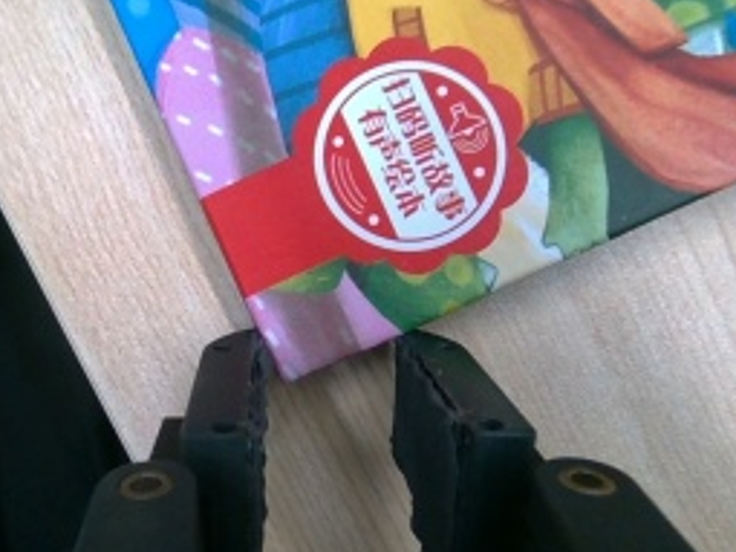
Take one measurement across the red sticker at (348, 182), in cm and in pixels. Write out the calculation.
Real size ≈ 5.7 cm
Opposite edges: (221, 237), (518, 110)
Size in the image = √((518 − 221)² + (237 − 110)²) = 323 px
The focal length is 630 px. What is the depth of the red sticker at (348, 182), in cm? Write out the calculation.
Distance = focal length × real size / size in the image = 630 × 5.7 / 323 = 11.1 cm
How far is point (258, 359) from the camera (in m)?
0.112
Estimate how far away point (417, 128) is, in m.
0.111
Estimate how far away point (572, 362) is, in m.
0.126
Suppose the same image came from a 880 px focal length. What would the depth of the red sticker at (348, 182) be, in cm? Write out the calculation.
Distance = focal length × real size / size in the image = 880 × 5.7 / 323 = 15.5 cm
